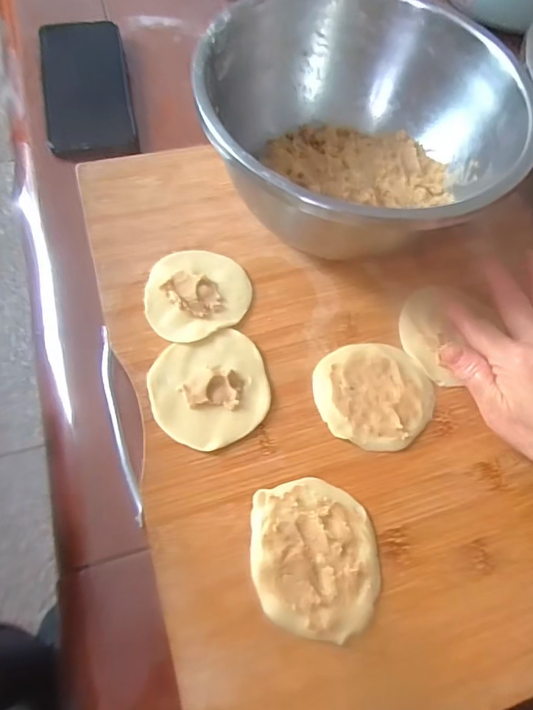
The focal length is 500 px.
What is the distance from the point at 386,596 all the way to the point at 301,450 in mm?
98

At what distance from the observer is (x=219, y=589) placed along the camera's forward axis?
28.5cm

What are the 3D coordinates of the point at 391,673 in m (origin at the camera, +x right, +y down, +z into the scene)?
(0.069, 0.175, 0.272)

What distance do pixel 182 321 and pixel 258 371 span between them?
64 millimetres

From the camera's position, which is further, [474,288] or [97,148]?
[97,148]

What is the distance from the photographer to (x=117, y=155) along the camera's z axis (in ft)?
1.42

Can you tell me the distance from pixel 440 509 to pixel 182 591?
0.17m

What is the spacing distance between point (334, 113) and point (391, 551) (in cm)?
36.1

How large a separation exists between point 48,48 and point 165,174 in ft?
0.66

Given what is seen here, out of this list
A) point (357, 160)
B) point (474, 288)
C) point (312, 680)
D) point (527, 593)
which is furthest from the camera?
point (357, 160)

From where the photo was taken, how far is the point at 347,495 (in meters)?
0.31

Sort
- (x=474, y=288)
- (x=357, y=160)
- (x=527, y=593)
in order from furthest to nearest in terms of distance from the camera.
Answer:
(x=357, y=160), (x=474, y=288), (x=527, y=593)

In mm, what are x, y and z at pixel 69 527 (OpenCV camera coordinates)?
(-126, 111, 322)

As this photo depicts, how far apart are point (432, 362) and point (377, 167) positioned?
17.7 cm

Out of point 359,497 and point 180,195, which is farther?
point 180,195

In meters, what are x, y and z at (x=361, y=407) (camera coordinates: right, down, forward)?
(0.064, 0.035, 0.335)

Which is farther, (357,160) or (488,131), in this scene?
(357,160)

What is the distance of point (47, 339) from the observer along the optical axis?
0.38 m

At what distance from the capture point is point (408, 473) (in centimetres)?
32.2

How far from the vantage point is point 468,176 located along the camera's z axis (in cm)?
39.4

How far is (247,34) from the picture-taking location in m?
0.36

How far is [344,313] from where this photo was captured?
371 mm

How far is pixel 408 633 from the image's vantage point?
282 mm
